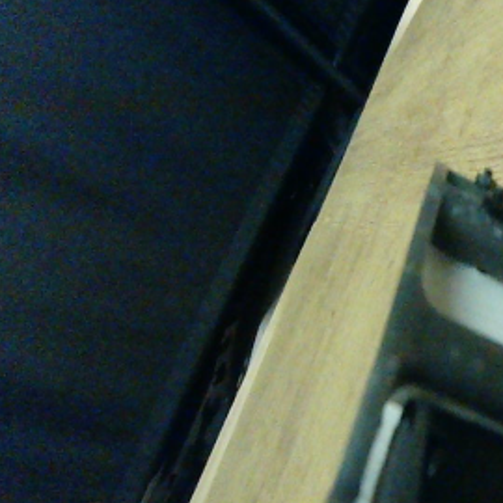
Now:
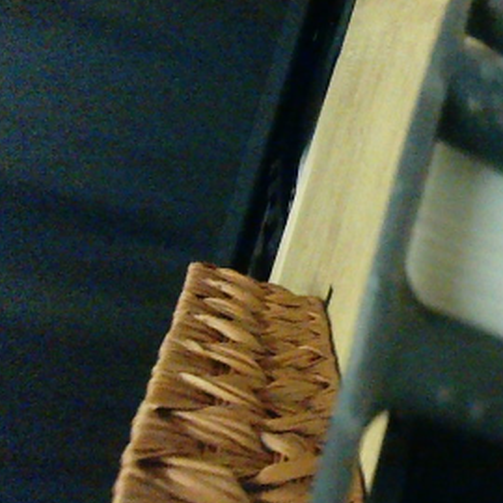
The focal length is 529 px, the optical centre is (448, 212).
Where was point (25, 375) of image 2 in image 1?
out of view
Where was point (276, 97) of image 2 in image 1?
[242, 262]
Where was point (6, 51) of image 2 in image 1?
out of view
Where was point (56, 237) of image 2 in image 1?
out of view
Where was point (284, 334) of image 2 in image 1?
out of view
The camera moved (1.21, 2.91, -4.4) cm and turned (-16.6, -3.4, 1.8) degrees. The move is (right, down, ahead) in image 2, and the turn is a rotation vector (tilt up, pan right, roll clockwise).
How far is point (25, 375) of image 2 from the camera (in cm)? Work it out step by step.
In image 1: out of view, so can't triangulate
Estimated depth ≈ 62.3 cm
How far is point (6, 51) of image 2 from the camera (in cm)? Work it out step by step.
In image 1: out of view, so can't triangulate
Estimated depth ≈ 59.8 cm
